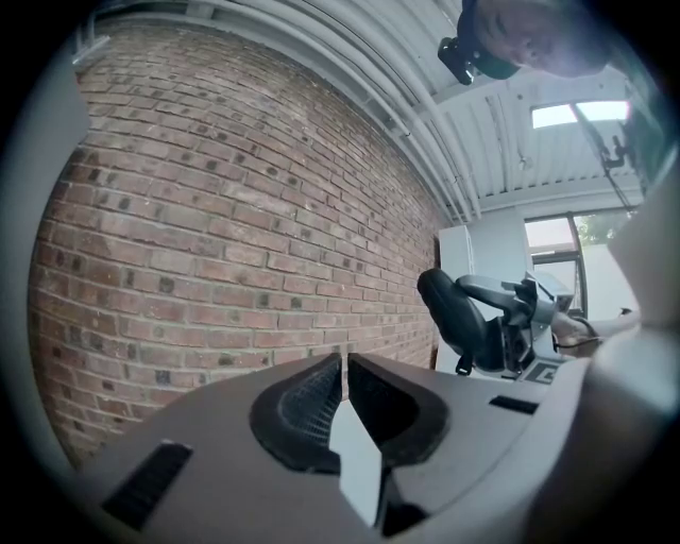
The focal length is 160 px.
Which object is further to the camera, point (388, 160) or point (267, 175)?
point (388, 160)

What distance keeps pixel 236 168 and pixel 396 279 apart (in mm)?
906

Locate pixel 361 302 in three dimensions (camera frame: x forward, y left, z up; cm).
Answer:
(69.8, -8.5, -13.4)

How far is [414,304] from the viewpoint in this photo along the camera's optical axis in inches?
41.43

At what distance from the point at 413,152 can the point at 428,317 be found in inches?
64.01

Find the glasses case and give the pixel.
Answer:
(460, 318)

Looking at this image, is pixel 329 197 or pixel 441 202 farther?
pixel 441 202

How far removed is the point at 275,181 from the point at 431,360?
1750mm

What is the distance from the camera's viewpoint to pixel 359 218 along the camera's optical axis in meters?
0.730

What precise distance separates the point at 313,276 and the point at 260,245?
0.667 ft

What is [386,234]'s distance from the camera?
86.9cm

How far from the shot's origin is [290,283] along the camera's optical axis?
491mm

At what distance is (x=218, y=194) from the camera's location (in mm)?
356

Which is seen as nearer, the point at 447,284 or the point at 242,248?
the point at 447,284

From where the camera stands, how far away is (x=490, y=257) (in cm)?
179.0

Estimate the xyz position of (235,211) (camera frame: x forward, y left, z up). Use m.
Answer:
(0.389, 0.305, 0.172)

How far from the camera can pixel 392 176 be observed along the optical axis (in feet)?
3.306

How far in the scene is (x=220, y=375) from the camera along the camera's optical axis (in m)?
0.323
